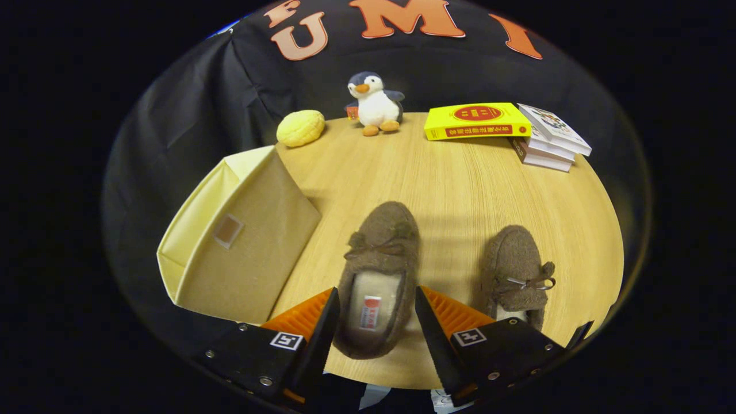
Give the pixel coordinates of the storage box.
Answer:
[241,241]

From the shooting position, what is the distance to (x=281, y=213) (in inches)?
9.35

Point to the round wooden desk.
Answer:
[460, 183]

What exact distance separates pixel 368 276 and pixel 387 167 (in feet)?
0.941

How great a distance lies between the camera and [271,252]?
0.228 meters

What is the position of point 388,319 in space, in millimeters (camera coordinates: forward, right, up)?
(141, 12, -106)

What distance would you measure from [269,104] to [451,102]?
2.933 feet

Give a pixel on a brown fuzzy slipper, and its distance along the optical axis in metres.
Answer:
[376,276], 0.164 metres

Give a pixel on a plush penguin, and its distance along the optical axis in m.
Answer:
(374,103), 0.427 m

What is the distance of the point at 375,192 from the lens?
350 millimetres

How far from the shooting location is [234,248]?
167 mm

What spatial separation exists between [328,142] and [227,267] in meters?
0.483

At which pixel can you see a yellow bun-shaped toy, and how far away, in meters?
[301,127], 0.485 meters

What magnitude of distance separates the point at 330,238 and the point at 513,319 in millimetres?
286

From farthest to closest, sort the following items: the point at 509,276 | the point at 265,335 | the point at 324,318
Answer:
the point at 509,276
the point at 324,318
the point at 265,335

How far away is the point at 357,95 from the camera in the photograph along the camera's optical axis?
417 millimetres

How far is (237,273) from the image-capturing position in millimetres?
172

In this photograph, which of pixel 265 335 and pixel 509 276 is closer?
pixel 265 335

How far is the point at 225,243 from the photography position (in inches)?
6.12

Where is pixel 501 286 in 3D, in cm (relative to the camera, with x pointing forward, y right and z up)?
(15.6, 13.8, -8.9)

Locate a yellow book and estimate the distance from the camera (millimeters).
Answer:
(475, 120), 337 millimeters

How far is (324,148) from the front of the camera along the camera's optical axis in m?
0.503

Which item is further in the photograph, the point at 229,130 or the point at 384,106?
the point at 229,130
